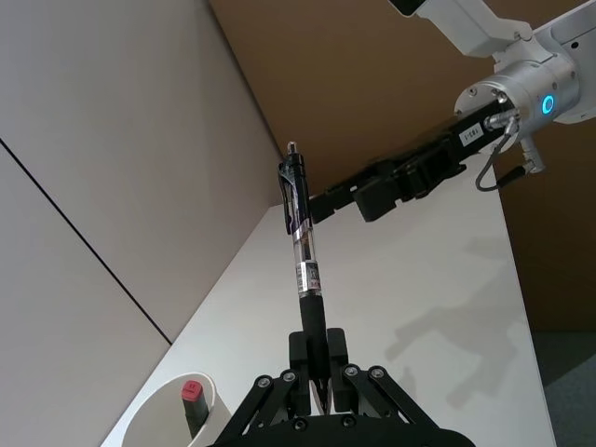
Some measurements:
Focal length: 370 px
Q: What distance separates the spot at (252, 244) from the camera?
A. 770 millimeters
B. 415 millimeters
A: A
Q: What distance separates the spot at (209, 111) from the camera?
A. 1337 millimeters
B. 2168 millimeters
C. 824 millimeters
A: C
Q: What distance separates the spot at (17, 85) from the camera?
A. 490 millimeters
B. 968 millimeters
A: A
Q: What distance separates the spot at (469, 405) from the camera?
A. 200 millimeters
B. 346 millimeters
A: B
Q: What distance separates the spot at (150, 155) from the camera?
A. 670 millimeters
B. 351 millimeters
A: A
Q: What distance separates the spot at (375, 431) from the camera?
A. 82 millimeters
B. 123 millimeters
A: B
